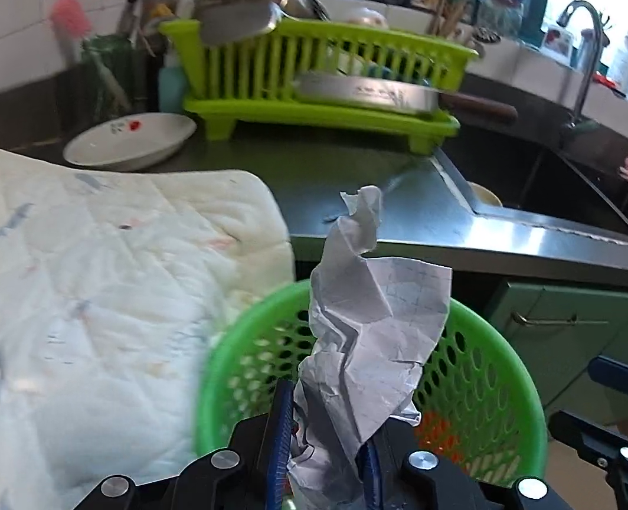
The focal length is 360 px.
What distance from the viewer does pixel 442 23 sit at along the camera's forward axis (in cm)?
62.5

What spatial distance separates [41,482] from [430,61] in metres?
0.568

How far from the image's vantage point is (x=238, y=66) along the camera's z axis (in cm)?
42.2

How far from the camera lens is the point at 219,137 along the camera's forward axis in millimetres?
487

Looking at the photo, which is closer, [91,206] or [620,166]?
[91,206]

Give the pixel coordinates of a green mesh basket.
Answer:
(497, 365)

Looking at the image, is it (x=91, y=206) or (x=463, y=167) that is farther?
(x=463, y=167)

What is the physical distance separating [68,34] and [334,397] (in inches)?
27.62

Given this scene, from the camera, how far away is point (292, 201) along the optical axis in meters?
0.375

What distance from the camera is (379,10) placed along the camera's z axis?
627mm

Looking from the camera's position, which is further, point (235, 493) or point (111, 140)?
point (111, 140)

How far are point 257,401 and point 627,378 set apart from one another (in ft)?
1.016

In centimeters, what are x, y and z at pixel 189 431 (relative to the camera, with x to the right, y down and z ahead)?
(-7.4, 10.1, 18.6)

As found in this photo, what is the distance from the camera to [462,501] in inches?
2.15

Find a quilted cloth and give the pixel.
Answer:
(83, 270)

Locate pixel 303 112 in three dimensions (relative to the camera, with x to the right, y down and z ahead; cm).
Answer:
(-1.5, -18.8, 45.3)

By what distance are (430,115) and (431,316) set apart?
1.423 ft

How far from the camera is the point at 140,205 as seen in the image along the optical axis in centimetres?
32.5

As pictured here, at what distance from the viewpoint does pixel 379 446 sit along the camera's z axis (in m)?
0.080
